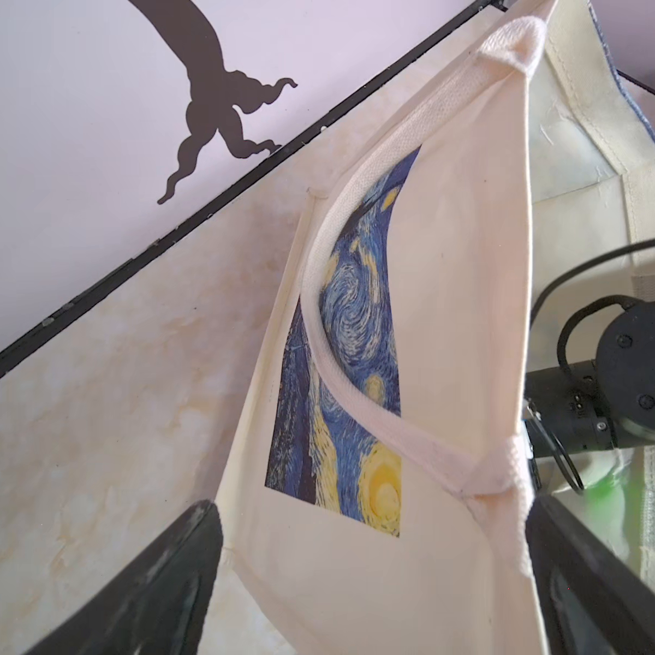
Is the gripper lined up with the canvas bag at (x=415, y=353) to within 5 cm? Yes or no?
yes
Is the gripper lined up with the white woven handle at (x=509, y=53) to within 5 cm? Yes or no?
no
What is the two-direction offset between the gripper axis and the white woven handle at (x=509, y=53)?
6.3 cm right; 11.2 cm up
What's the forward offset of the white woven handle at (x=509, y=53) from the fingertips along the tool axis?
about 13.2 cm
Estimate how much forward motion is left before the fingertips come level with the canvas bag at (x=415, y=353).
about 9.0 cm
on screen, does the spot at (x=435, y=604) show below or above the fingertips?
below
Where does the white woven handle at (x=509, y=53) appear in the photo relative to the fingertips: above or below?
above
